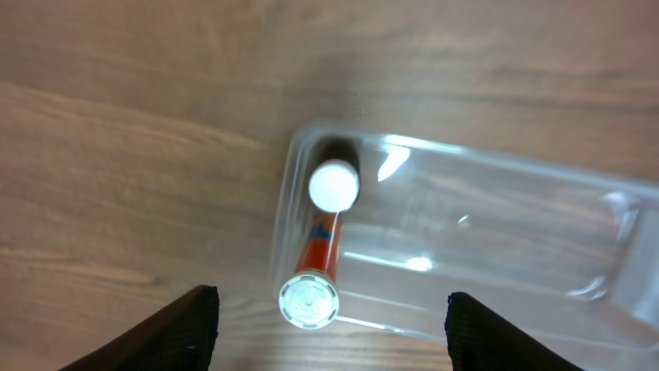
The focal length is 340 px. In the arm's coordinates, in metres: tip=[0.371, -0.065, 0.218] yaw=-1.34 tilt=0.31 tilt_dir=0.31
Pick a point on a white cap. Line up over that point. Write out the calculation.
White cap: at (335, 176)
Going straight down, the gripper lands at: (334, 215)
Error right in the image ≈ 0.000 m
Error up in the image ≈ 0.024 m
Image right, in the arm's axes = (cos(yaw), sin(yaw)) = (cos(-1.34), sin(-1.34)) = (0.229, -0.973)
Image up, in the arm's axes = (-sin(yaw), cos(yaw)) = (0.973, 0.229)
Move = error right * image right + error up * image up = 0.000 * (0.229, -0.973) + 0.024 * (0.973, 0.229) = (0.023, 0.005) m
Target = tip + move = (0.371, -0.065) + (0.023, 0.005) = (0.394, -0.060) m
Length of the move = sqrt(0.023^2 + 0.005^2) = 0.024 m
Lined up before moving (within 0.02 m)? 0.024 >= 0.02, so no
